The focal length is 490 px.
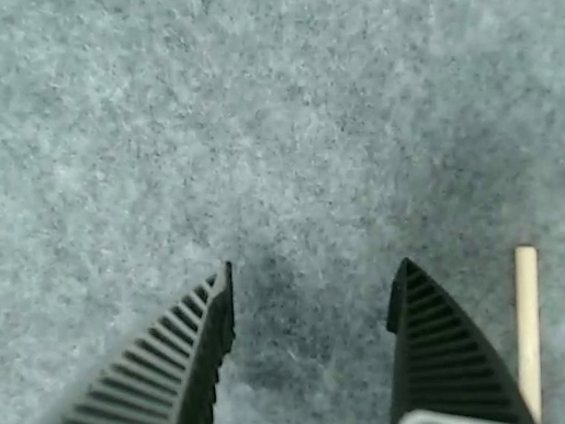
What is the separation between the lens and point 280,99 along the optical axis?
14.2 cm

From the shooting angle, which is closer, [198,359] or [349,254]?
[198,359]

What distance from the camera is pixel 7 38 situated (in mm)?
132

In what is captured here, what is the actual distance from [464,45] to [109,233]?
116 millimetres

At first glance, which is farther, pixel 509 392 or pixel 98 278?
pixel 98 278

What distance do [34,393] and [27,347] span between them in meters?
0.01

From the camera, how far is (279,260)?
14.4 cm

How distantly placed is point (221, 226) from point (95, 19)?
0.07 metres

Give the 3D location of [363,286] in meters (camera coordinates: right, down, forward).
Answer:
(0.024, 0.022, 0.148)

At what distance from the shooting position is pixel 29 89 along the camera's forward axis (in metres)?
0.13

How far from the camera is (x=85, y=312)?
0.14 metres

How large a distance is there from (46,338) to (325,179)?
0.09m

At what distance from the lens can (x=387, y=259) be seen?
0.486 feet

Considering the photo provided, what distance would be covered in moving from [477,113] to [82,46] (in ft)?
0.37

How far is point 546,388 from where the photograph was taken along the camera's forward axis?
0.16m

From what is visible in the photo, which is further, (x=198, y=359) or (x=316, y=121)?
(x=316, y=121)

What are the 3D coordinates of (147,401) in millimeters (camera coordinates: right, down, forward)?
(-23, 33, 85)

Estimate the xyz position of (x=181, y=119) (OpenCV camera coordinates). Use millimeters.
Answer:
(-28, -26, 139)

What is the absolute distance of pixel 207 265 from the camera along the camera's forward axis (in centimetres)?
14.2

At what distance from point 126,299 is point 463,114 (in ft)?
0.37

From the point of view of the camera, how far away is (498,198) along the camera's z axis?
0.15m
